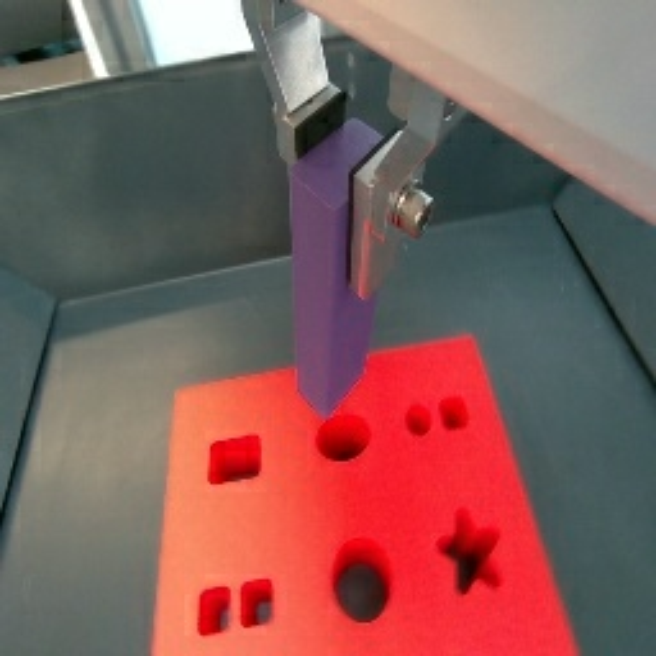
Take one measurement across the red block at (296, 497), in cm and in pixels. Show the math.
Physical size ≈ 23.0 cm
Opposite edges: (167, 497), (526, 497)
Apparent size = 526 - 167 = 359 px
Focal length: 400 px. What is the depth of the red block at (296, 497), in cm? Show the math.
Depth = focal length · physical size / apparent size = 400 · 23.0 / 359 = 25.6 cm
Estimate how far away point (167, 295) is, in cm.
40.9
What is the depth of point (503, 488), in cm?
25.1
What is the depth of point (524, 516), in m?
0.242
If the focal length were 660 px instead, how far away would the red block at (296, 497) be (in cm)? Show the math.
Depth = focal length · physical size / apparent size = 660 · 23.0 / 359 = 42.3 cm
